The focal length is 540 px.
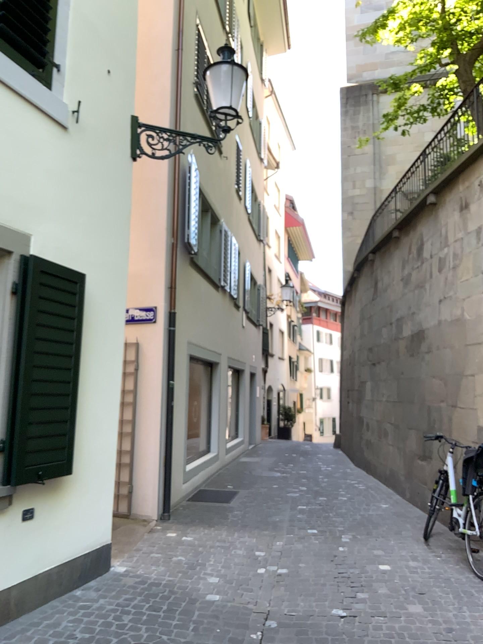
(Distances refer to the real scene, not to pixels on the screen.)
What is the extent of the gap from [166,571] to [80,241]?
2.86 m

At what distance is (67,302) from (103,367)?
0.82 m

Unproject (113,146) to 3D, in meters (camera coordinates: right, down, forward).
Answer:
(-1.18, -1.60, 4.96)

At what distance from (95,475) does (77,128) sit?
283cm

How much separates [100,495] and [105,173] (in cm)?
279

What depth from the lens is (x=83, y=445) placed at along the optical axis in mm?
4344

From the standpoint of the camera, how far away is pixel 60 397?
391cm

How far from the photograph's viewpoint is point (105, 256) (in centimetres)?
473

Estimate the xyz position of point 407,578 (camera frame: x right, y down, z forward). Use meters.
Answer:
(1.35, 2.12, 4.44)

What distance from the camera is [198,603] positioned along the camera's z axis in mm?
3977

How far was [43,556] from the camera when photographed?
152 inches

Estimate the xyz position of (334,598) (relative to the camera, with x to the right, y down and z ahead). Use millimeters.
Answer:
(696, 2106, 4094)

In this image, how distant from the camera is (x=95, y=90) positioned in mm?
4594

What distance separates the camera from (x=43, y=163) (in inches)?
154

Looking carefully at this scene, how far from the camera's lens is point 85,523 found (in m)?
4.33

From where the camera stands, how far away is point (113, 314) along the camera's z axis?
4789mm
